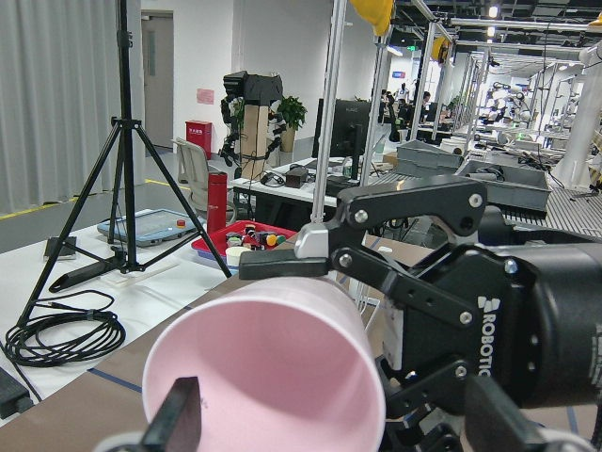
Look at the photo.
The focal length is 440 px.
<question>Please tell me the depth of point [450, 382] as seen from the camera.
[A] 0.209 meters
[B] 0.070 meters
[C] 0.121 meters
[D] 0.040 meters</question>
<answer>[A]</answer>
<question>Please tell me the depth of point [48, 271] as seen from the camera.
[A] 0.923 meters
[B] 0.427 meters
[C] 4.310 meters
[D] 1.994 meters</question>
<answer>[A]</answer>
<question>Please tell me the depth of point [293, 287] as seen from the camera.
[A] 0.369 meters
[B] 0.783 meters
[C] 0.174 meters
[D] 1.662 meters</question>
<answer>[C]</answer>
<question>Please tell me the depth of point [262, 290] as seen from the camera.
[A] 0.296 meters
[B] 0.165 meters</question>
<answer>[B]</answer>
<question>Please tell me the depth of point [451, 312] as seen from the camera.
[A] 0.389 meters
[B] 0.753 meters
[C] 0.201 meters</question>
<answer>[C]</answer>
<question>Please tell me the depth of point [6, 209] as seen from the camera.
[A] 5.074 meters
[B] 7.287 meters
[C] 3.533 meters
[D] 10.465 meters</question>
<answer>[C]</answer>
